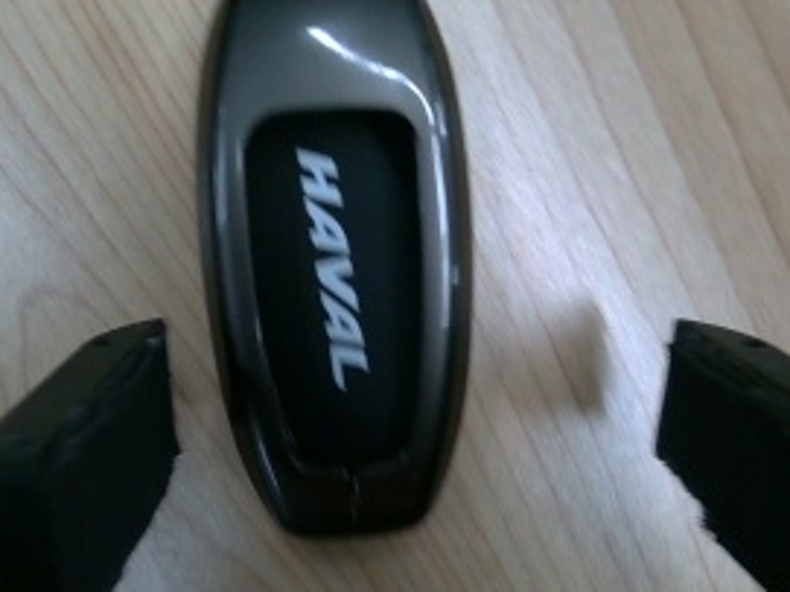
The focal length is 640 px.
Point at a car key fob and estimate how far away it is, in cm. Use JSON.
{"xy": [333, 214], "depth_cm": 9.2}
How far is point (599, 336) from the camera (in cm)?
11.5
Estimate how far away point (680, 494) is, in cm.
11.8
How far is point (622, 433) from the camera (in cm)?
11.6
